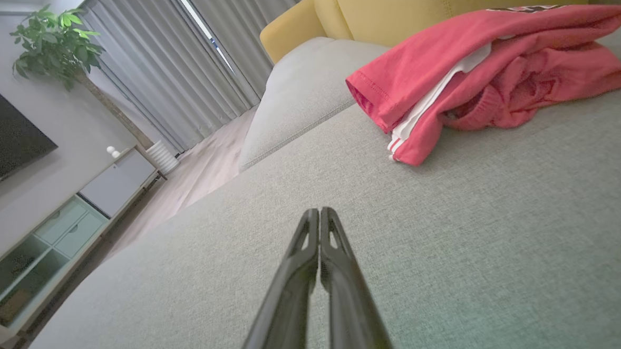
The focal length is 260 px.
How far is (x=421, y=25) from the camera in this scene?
602 mm

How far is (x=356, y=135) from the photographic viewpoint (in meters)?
0.332

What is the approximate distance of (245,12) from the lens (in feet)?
10.779

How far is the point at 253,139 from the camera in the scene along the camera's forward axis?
74.3 centimetres

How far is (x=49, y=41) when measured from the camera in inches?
96.97

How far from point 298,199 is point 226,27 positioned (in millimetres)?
3715

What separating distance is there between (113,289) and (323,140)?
15.26 inches

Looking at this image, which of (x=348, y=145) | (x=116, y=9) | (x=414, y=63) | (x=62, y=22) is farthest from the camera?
(x=116, y=9)

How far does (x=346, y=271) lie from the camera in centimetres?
7.1

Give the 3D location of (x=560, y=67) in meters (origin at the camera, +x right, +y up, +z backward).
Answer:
(0.184, 0.079, -0.185)

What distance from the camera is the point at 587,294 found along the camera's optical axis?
0.109 metres

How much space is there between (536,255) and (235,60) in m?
3.872

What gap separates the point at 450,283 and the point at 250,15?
12.529 feet

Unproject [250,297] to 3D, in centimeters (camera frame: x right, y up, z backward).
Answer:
(-5.1, -10.4, -21.2)

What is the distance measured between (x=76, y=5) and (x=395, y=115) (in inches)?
175.24

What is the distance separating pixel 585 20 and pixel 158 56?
13.625 ft

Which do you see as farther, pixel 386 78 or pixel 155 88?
pixel 155 88

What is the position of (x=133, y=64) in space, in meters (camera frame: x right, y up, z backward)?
(-2.300, 1.430, -3.477)

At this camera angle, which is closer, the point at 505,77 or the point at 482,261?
the point at 482,261

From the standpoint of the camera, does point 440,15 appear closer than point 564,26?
No

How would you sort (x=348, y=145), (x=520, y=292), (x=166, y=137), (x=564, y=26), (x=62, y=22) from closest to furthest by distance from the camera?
(x=520, y=292) < (x=564, y=26) < (x=348, y=145) < (x=62, y=22) < (x=166, y=137)

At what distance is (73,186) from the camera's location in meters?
2.348

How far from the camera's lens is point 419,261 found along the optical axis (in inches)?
6.41
